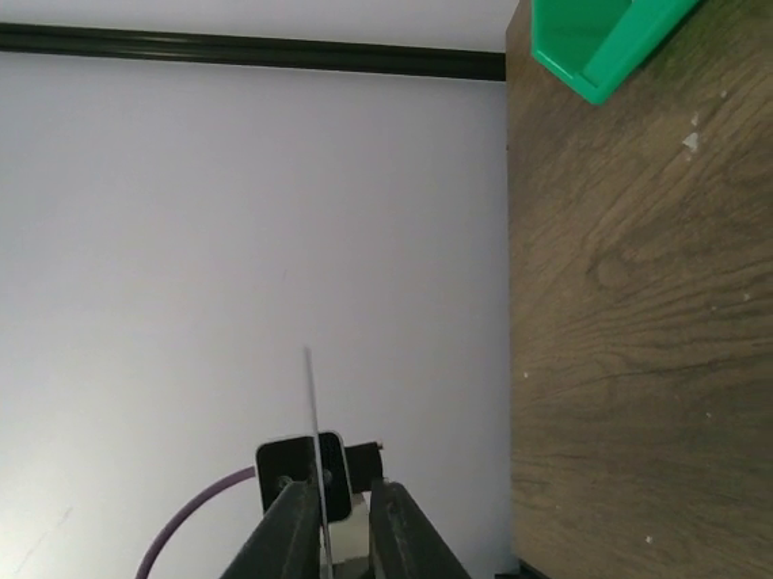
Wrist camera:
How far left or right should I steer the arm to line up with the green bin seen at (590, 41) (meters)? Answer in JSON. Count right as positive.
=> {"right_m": 0.190}
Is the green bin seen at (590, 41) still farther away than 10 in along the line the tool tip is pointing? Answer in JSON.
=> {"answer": true}
